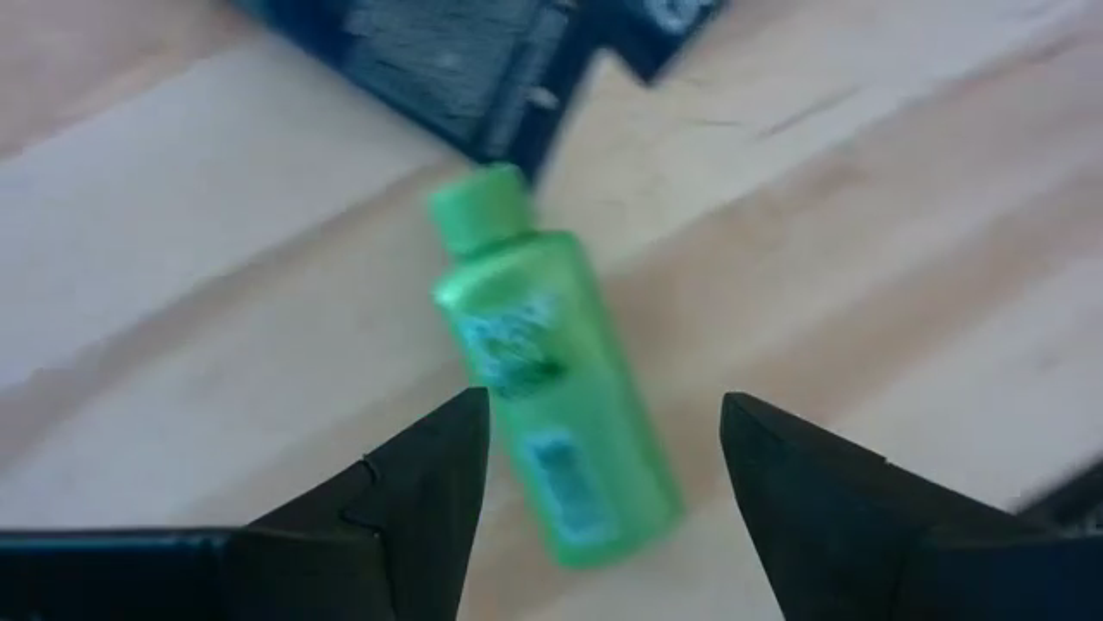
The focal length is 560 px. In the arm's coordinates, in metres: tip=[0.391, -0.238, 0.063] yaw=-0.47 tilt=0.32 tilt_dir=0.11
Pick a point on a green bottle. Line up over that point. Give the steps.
Green bottle: at (550, 423)
Going straight down, the gripper lands at: (580, 386)
Error right in the image ~ -0.007 m
Error up in the image ~ -0.009 m
Image right, in the arm's axes = (cos(yaw), sin(yaw)) = (cos(-0.47), sin(-0.47)) = (0.892, -0.453)
Image up, in the arm's axes = (-sin(yaw), cos(yaw)) = (0.453, 0.892)
Move = error right * image right + error up * image up = -0.007 * (0.892, -0.453) + (-0.009) * (0.453, 0.892) = (-0.010, -0.005) m
New position = tip + move = (0.391, -0.238) + (-0.010, -0.005) = (0.381, -0.243) m
Distance to move = sqrt((-0.010)**2 + (-0.005)**2) = 0.011 m
Lined up already (within 0.02 m)? 0.011 < 0.02, so yes
